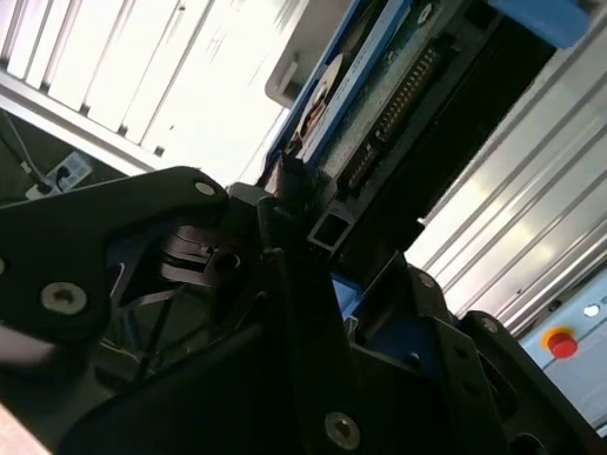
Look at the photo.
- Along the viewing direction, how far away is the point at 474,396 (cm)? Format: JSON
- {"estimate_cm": 8.8}
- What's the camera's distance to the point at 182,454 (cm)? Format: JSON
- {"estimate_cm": 6.0}
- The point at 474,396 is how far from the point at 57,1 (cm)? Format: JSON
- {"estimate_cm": 46.3}
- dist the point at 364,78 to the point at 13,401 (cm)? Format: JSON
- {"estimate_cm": 12.1}
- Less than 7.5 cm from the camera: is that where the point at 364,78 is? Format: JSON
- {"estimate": false}
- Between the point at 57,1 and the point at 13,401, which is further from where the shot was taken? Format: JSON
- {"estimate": "point at 57,1"}
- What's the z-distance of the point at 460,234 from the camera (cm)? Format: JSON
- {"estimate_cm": 52.1}
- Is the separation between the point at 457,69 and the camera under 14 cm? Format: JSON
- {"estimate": true}
